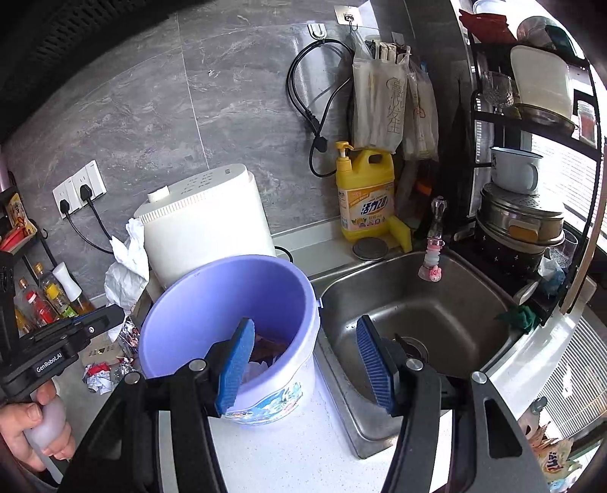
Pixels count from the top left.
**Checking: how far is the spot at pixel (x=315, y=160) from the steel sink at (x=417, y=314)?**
0.459 m

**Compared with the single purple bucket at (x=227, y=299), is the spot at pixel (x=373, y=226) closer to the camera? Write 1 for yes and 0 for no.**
0

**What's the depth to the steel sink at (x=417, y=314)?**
0.542 m

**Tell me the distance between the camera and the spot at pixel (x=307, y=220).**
0.581 m

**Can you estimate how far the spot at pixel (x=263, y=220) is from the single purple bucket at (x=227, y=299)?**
0.128 m

